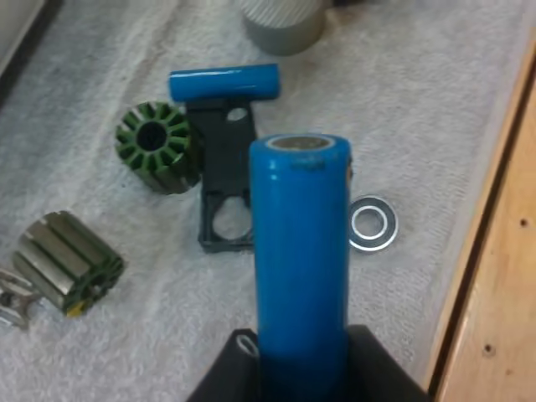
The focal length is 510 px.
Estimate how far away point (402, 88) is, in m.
0.300
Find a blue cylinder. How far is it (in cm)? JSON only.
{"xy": [300, 172], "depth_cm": 7.2}
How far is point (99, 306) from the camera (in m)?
0.285
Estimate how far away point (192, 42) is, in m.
0.322
